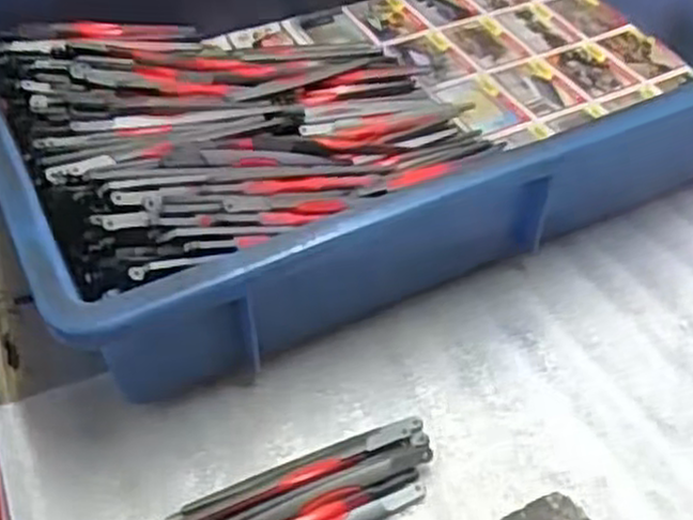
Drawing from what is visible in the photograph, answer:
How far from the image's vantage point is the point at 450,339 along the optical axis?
384 mm

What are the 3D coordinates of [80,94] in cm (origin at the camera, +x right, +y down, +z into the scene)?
(-13.1, -8.1, 42.3)

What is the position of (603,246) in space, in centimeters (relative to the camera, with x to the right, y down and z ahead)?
(13.5, -0.6, 42.4)

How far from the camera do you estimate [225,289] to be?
0.31m

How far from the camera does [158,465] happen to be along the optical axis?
13.31 inches

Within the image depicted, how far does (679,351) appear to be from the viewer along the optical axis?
0.37m

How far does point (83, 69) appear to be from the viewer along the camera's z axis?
433 millimetres

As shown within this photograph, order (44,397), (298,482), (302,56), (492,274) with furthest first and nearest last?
(302,56) → (492,274) → (44,397) → (298,482)

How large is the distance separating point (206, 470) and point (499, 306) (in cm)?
15.8

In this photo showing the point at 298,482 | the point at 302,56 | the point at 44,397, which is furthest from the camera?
the point at 302,56

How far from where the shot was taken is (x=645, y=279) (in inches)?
15.83

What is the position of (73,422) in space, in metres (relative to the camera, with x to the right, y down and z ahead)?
(-0.115, 0.070, 0.353)

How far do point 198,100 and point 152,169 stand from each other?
84 mm

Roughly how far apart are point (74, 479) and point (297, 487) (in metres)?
0.09

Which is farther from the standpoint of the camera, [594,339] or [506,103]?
[506,103]

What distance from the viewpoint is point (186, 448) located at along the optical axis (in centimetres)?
34.5

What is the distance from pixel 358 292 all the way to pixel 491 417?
0.270 feet

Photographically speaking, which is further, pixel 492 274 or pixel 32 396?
pixel 492 274

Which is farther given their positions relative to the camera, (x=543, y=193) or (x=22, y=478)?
(x=543, y=193)

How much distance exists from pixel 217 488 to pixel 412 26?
1.192 feet

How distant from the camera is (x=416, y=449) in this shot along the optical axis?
0.34 m

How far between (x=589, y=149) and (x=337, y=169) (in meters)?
0.12

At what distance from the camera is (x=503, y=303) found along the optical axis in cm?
39.8
